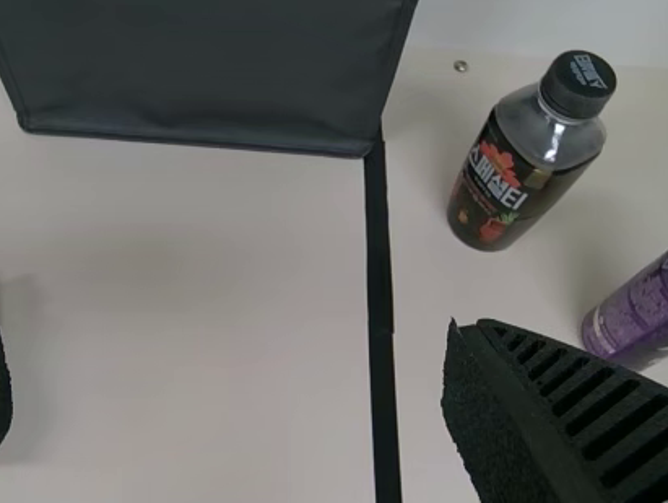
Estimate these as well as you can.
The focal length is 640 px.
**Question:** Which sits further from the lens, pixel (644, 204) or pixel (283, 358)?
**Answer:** pixel (644, 204)

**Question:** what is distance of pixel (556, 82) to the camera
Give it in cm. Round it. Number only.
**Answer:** 40

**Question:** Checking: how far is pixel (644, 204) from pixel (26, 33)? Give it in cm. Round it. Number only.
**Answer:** 51

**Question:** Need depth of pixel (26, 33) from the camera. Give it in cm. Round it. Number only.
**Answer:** 43

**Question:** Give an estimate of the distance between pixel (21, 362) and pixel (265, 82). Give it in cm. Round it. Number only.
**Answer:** 27

